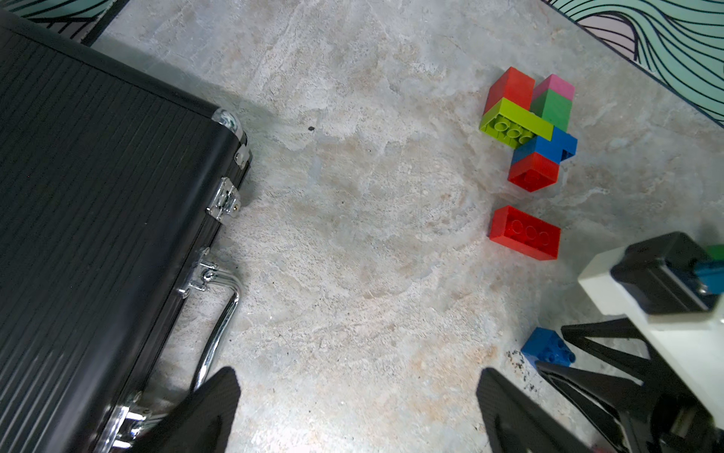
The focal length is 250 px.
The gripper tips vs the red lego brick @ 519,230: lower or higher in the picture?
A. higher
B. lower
B

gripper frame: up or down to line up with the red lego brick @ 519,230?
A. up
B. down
B

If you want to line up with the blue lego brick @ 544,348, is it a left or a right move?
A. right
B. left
A

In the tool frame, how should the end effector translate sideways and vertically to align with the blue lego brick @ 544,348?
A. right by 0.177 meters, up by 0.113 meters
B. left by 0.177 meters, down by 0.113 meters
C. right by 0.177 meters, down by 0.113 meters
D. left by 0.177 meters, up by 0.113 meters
C

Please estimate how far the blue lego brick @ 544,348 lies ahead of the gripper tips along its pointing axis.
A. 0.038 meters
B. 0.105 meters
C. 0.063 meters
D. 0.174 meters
B

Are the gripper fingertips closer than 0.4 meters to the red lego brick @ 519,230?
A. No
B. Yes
B

